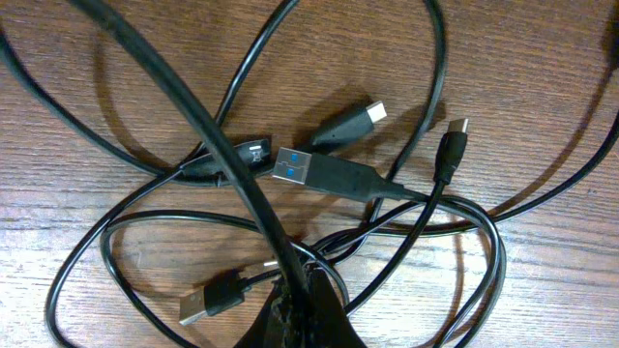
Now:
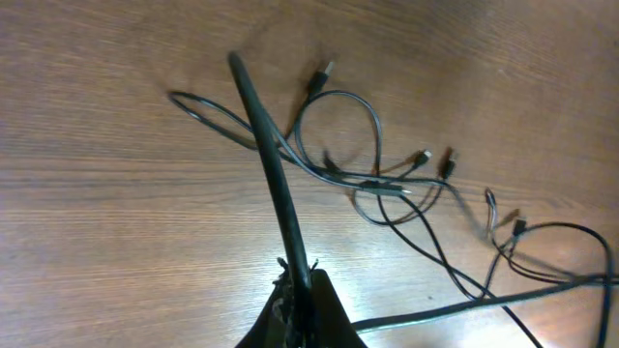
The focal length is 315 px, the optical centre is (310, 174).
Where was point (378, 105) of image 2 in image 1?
[459, 63]
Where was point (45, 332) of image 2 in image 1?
out of view
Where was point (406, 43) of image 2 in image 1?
out of view
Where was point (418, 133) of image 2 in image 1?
[569, 130]
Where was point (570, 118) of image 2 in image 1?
out of view
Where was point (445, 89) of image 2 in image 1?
out of view
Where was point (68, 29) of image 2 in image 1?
out of view
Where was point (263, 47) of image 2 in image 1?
out of view
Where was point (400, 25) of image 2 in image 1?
out of view
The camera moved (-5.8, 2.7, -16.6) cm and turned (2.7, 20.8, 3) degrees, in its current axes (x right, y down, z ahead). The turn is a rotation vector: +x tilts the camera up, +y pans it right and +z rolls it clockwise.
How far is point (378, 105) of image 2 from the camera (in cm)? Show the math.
Same point in image 1: (459, 63)
Lens distortion: small
Without the rotation = (459, 63) rotated by (-2.7, -20.8, -3) degrees = (329, 85)
Disparity in x = 329 - 378 = -49 px
Pixels from centre = 329 - 310 = 19 px
Depth = (focal length × move right - pixels from centre × move ahead) / disparity = (315 × (-5.8) - 19 × (-16.6)) / (-49) = (-1827 - (-315.4)) / (-49) = -1511.6 / (-49) = 30.8 cm
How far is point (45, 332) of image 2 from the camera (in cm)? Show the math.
Same point in image 1: out of view, so can't triangulate
Depth by eye ≈ 22.9 cm
